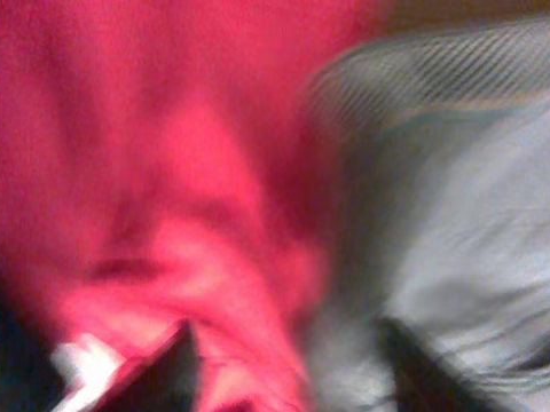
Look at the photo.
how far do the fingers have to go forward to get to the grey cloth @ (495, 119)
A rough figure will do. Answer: 0.05 metres
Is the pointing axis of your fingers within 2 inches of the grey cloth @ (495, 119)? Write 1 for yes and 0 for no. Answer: 0
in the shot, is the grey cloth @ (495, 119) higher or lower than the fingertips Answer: higher
